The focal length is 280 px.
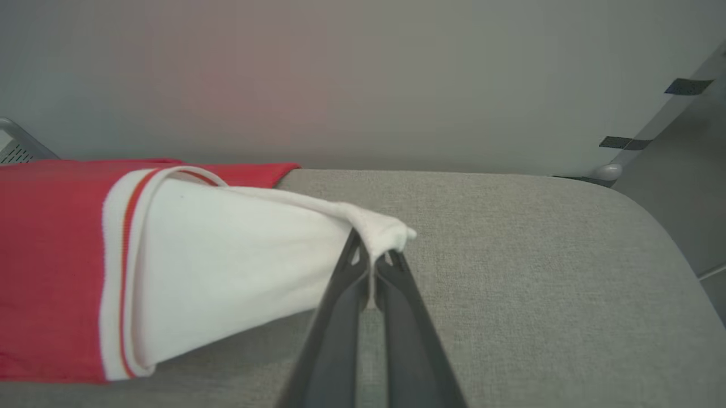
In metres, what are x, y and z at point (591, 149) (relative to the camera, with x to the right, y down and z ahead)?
(0.334, -0.078, 0.395)

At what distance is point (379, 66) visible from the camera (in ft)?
1.100

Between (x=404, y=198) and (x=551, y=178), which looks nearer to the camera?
(x=404, y=198)

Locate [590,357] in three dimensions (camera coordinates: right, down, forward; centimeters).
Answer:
(14.3, 9.7, 16.8)

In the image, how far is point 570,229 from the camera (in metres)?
0.228

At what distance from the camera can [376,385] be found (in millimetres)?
159

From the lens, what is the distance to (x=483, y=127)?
392 mm

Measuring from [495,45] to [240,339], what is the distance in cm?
36.4

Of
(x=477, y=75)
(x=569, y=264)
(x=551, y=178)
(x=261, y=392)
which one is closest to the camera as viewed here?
(x=261, y=392)

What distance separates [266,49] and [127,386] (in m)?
0.337

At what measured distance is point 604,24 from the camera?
264mm

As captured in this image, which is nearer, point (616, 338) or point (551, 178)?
point (616, 338)

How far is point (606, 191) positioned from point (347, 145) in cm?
32.6

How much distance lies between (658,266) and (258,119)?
0.465 m

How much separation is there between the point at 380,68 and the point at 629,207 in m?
0.298

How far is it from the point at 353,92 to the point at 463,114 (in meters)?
0.153

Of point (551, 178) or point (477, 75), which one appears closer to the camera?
point (551, 178)

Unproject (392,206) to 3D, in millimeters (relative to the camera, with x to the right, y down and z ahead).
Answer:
(26, 3, 243)

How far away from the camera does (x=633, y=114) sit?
1.110 feet

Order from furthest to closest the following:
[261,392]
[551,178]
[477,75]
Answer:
[477,75]
[551,178]
[261,392]

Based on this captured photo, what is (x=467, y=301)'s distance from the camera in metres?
0.189

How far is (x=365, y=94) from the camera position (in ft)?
1.212

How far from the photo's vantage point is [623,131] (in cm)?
36.2
